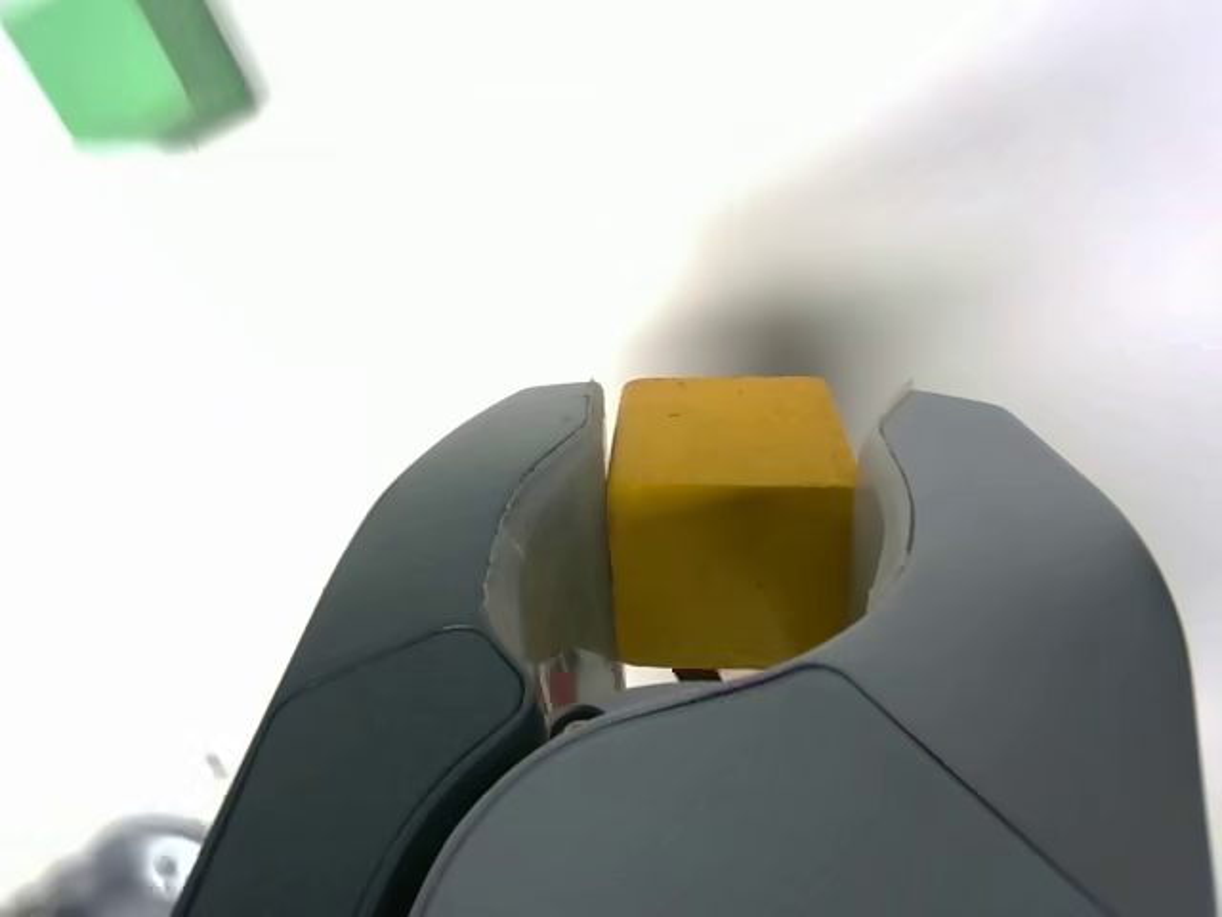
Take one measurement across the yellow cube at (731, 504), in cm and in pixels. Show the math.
Real size ≈ 5.1 cm
Opposite edges: (731, 379), (731, 667)
Size in pixels = 667 − 379 = 288 px
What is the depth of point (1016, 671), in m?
0.061
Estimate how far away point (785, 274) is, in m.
0.262
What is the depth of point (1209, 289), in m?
0.257
